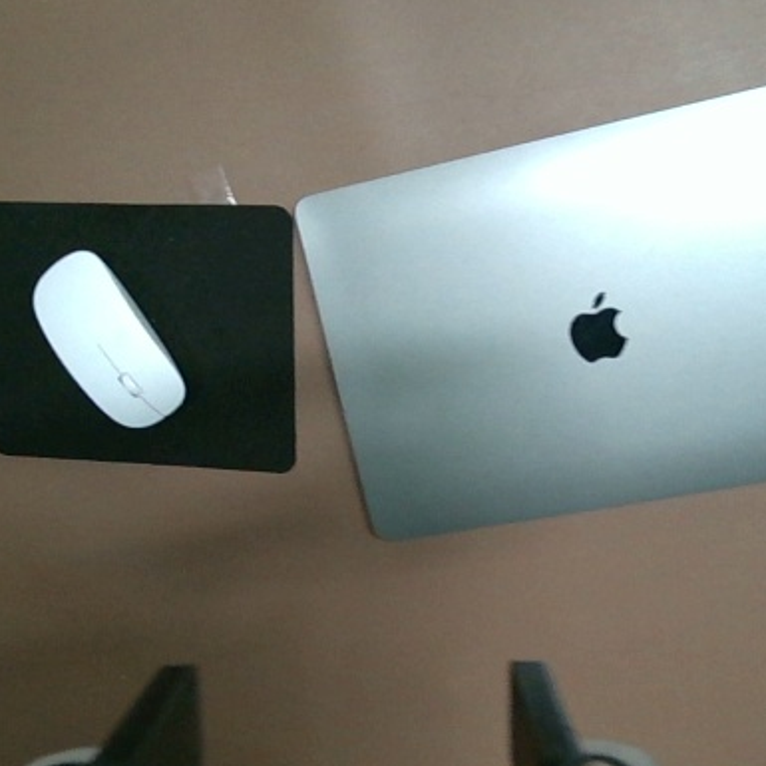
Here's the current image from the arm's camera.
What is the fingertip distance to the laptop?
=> 31.9 cm
